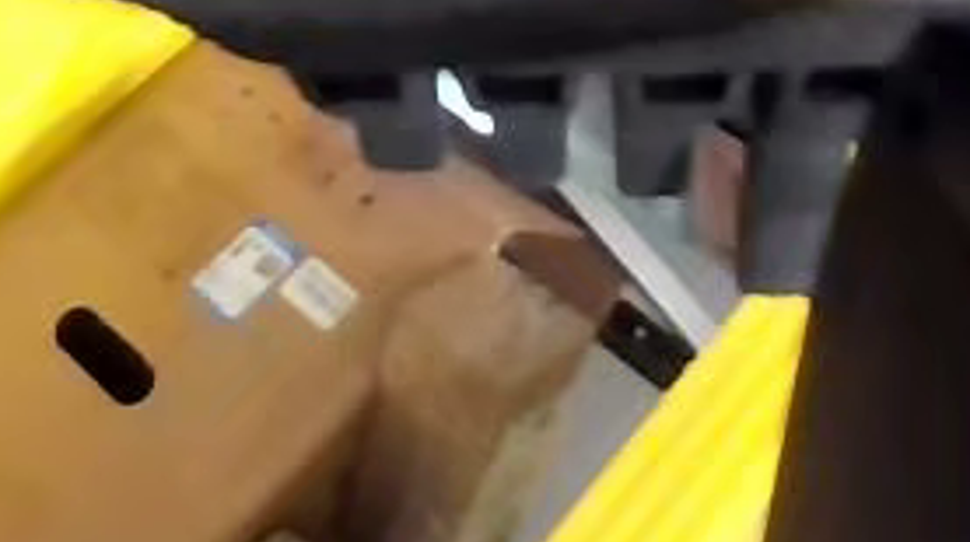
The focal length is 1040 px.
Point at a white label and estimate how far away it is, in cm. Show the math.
Pixel: (253, 264)
Endpoints: (210, 305), (280, 235)
Apparent size = √((280 - 210)² + (305 - 235)²) = 99 px
Real size ≈ 5.6 cm
Depth = focal length · real size / apparent size = 1040 · 5.6 / 99 = 58.8 cm
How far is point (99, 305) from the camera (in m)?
0.616
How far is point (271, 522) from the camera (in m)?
0.580
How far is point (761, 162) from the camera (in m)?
0.107
